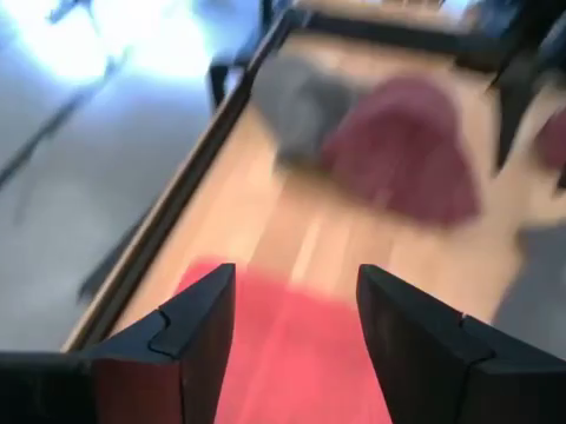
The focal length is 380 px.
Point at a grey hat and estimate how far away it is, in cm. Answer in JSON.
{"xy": [303, 99], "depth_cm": 48.6}
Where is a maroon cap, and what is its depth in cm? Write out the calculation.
Pixel: (392, 154)
Edge pixels: (358, 104), (471, 216)
Span in pixels = √((471 - 358)² + (216 - 104)²) = 159 px
Physical span ≈ 17.7 cm
Depth = focal length · physical span / span in pixels = 380 · 17.7 / 159 = 42.3 cm
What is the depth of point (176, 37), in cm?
225.8
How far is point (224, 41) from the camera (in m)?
2.213
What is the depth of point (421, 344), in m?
0.068
